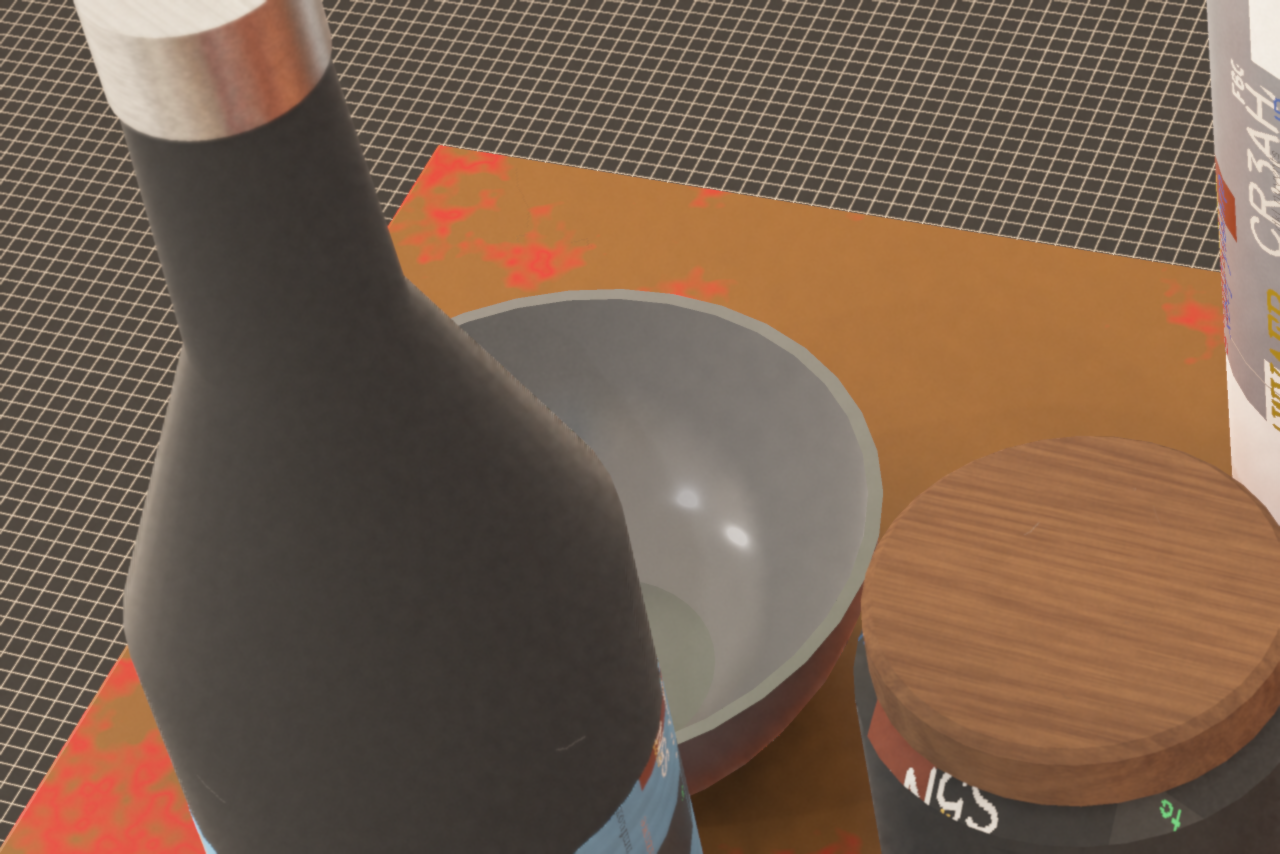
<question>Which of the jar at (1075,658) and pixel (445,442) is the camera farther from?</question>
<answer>The jar at (1075,658)</answer>
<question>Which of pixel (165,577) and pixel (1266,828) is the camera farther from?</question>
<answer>Pixel (1266,828)</answer>
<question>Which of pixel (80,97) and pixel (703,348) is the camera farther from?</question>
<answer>Pixel (80,97)</answer>
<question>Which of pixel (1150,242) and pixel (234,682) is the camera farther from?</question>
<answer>Pixel (1150,242)</answer>
